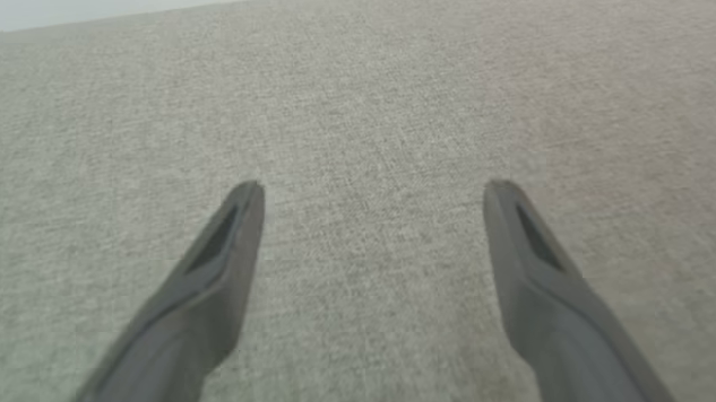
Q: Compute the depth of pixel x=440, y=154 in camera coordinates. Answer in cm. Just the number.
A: 16.2
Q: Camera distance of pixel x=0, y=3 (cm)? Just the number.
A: 40.6
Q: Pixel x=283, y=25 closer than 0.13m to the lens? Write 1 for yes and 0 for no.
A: 0
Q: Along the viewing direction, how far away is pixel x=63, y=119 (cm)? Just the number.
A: 18.8
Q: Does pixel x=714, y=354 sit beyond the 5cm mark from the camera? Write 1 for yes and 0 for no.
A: 1
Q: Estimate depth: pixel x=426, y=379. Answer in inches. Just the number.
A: 4.4
